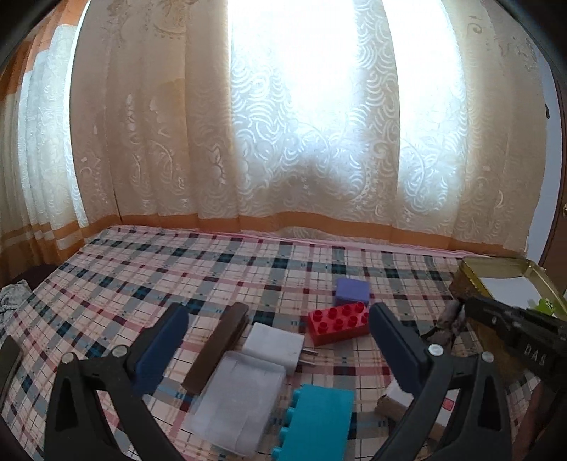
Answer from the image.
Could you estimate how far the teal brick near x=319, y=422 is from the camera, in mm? 100
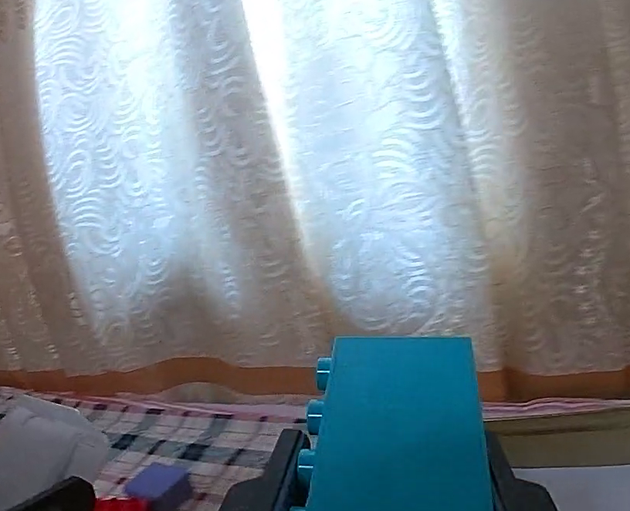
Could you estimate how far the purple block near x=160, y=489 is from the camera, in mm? 290
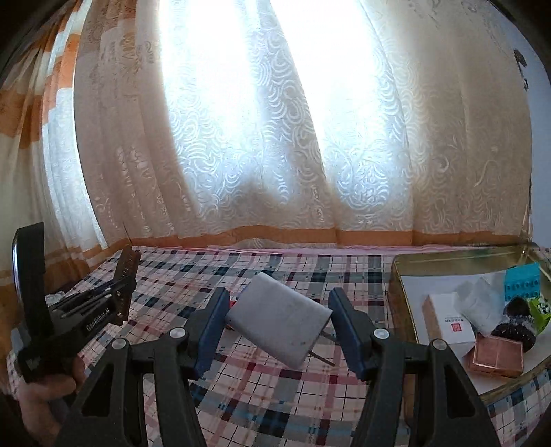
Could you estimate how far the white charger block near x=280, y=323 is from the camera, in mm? 96
